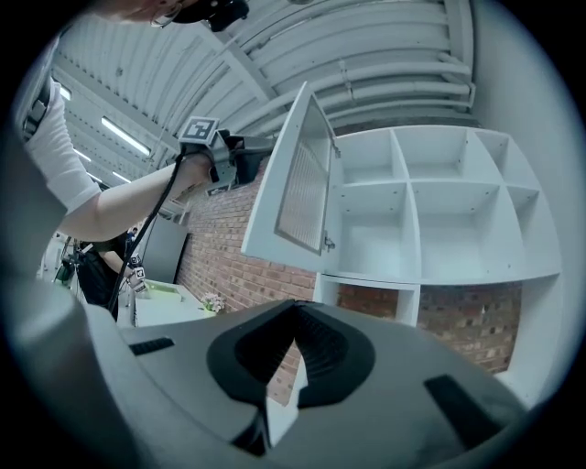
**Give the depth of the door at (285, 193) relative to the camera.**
About 26.3 cm from the camera.

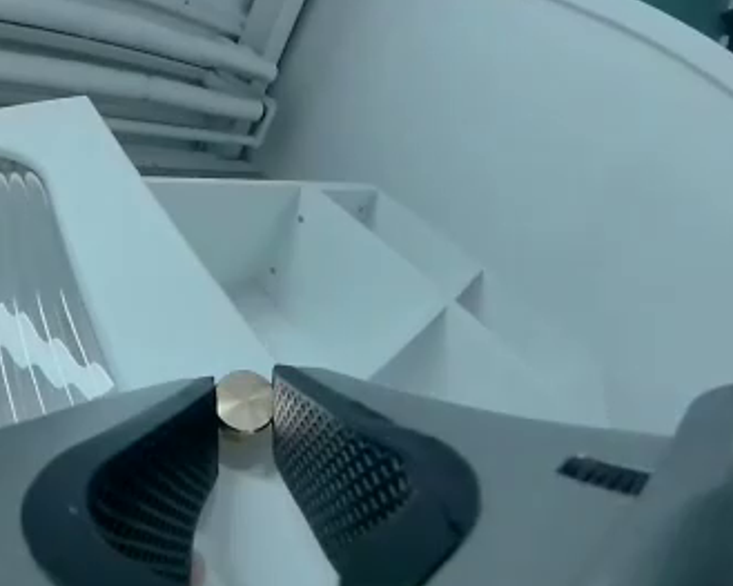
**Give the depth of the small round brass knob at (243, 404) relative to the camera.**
About 11.1 cm from the camera.

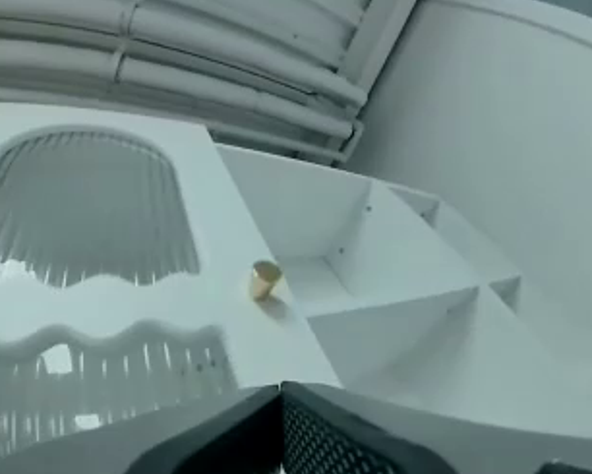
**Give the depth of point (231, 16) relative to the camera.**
About 108.7 cm from the camera.

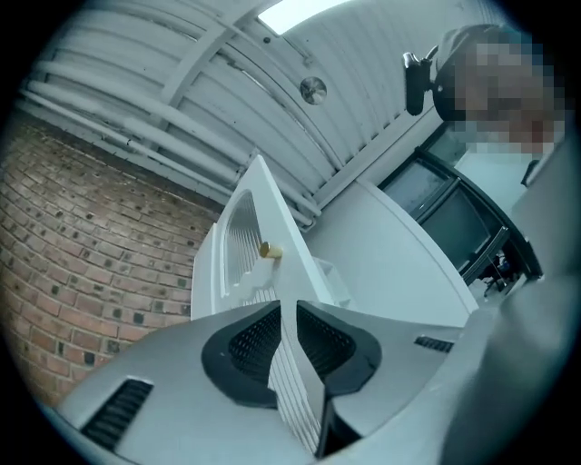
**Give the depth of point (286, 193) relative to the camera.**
About 120.2 cm from the camera.

